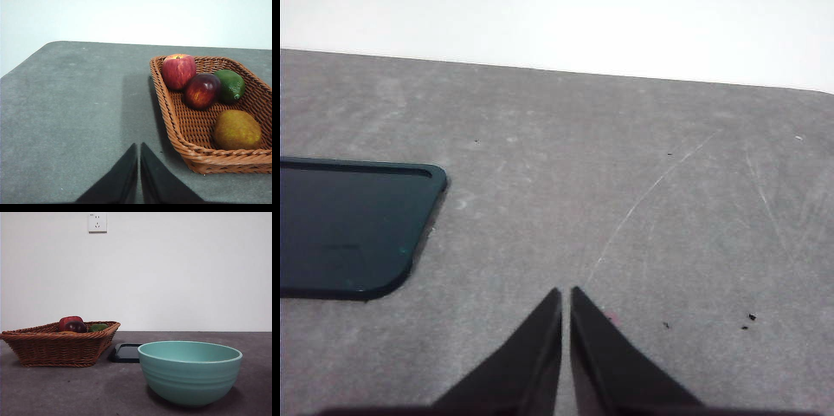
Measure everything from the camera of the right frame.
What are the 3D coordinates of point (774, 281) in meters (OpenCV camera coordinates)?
(0.161, 0.058, 0.301)

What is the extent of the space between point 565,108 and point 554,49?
18.1 centimetres

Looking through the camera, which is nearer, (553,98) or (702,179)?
(702,179)

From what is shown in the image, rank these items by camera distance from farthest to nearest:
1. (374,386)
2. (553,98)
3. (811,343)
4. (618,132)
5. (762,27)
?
(762,27) → (553,98) → (618,132) → (811,343) → (374,386)

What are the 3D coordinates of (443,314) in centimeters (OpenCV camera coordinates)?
(-7.7, 6.9, 25.1)

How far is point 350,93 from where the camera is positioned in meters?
0.525

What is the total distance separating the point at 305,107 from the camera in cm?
47.8

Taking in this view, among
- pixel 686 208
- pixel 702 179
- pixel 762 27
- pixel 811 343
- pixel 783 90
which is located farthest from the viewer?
pixel 783 90

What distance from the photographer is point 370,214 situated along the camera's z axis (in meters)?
0.319

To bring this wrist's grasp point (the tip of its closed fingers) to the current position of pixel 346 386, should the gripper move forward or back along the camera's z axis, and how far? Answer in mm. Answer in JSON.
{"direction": "forward", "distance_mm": 85}

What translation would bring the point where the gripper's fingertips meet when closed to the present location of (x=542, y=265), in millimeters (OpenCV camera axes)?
(-18, 15, 170)

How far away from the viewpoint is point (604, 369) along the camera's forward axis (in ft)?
0.253

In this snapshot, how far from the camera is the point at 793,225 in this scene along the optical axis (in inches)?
14.34

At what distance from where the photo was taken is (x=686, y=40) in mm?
661

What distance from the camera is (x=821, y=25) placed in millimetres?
643

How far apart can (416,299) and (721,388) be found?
0.641 ft

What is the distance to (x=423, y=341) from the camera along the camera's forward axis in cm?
23.4

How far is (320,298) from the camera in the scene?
25.3cm

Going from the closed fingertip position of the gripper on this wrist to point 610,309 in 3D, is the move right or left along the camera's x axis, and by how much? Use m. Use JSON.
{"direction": "right", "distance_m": 0.030}

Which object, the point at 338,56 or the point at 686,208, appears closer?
the point at 686,208

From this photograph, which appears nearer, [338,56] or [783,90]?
[338,56]

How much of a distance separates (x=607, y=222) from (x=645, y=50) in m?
0.443

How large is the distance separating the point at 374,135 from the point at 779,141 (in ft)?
1.655

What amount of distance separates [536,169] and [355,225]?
175mm

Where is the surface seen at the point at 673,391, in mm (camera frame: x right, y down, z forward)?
(20, 33, 70)

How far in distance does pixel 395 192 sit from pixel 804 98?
0.683 m

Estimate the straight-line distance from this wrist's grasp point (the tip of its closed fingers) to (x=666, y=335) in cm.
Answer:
15.4
